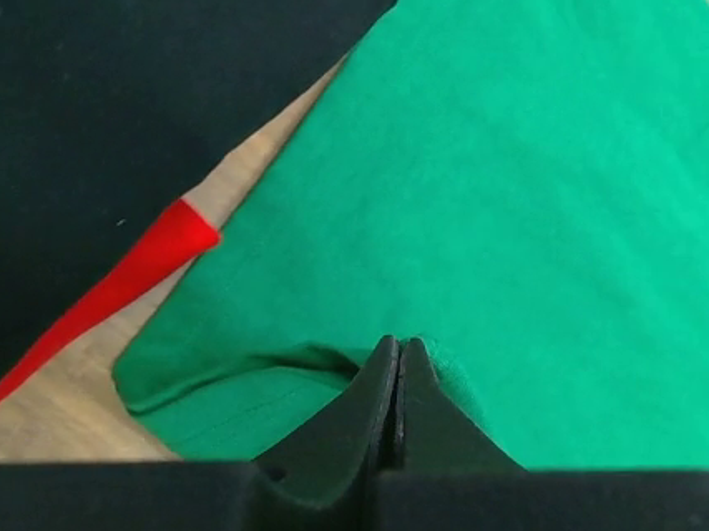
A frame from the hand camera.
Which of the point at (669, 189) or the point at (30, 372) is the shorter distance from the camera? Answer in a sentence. From the camera's viewpoint, the closer of the point at (669, 189) and the point at (30, 372) is the point at (30, 372).
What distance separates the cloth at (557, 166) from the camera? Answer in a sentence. Measured from the camera, the cloth at (557, 166) is 29.9 centimeters away.
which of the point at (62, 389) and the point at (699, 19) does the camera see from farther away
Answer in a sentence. Comparing the point at (62, 389) with the point at (699, 19), the object at greater depth is the point at (699, 19).
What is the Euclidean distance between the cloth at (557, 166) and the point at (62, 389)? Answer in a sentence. The straight-line distance between the cloth at (557, 166) and the point at (62, 389) is 22.2 centimeters.
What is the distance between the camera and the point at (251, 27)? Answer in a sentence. The point at (251, 27) lies at roughly 16.4 centimeters from the camera.
